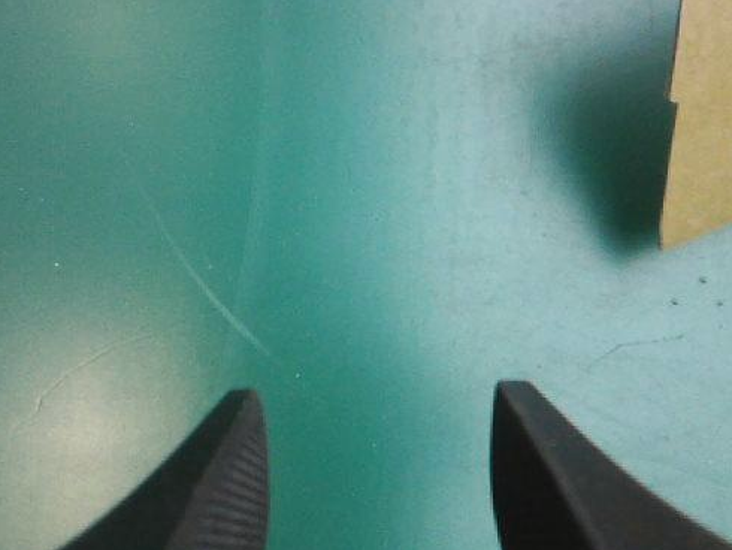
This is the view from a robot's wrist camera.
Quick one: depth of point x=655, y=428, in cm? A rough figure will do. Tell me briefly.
From where the picture was taken, point x=655, y=428 is about 28 centimeters away.
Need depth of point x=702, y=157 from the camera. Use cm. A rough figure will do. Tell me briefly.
From where the picture was taken, point x=702, y=157 is about 24 centimeters away.
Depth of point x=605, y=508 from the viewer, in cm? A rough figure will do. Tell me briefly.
Point x=605, y=508 sits 8 centimeters from the camera.
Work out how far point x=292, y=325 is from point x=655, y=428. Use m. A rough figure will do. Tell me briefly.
The segment joining point x=292, y=325 and point x=655, y=428 has a length of 0.14 meters.
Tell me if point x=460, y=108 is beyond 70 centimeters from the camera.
nope
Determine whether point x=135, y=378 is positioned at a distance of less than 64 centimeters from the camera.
yep
